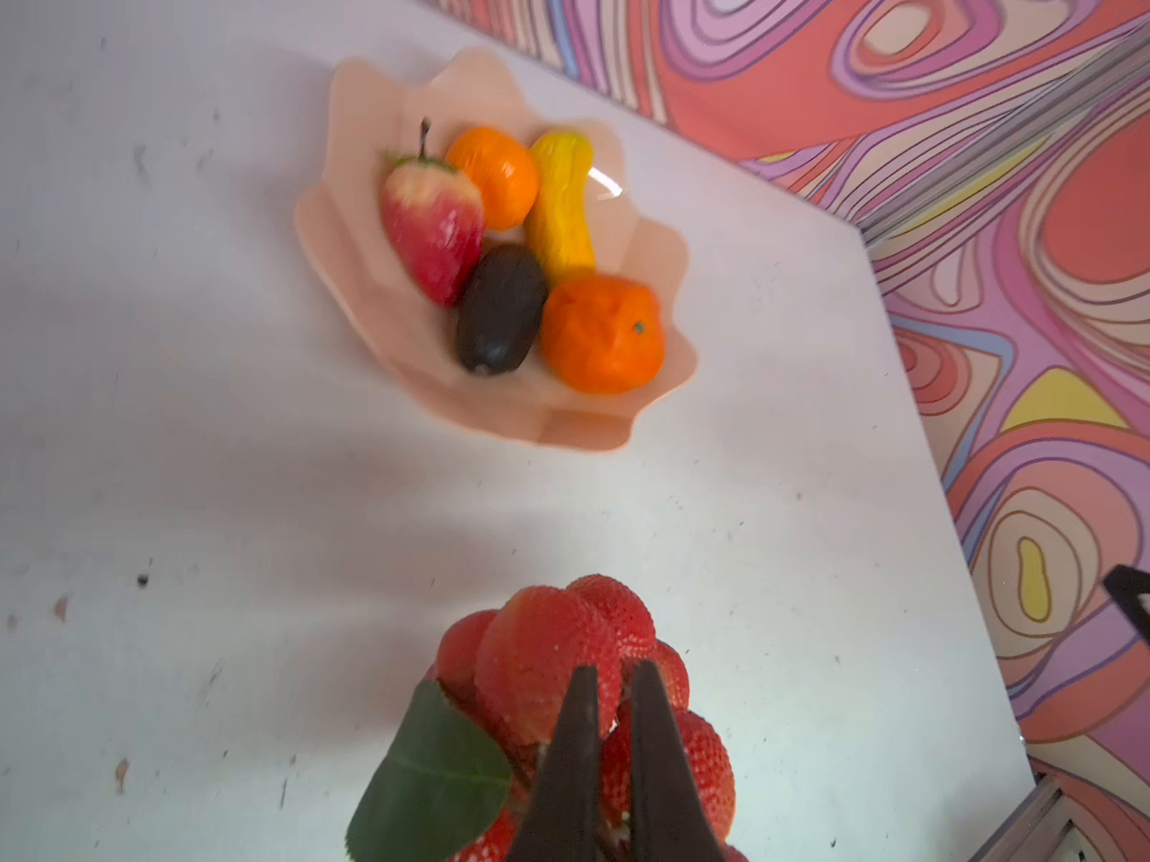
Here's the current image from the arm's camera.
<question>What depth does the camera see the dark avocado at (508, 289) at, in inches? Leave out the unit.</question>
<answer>11.3</answer>
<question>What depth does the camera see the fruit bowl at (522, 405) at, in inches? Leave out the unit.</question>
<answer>11.8</answer>
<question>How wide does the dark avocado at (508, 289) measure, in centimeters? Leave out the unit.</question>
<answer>4.7</answer>
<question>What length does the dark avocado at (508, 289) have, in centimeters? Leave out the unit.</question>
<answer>8.3</answer>
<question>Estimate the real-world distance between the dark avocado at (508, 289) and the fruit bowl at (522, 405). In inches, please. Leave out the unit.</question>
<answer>2.6</answer>
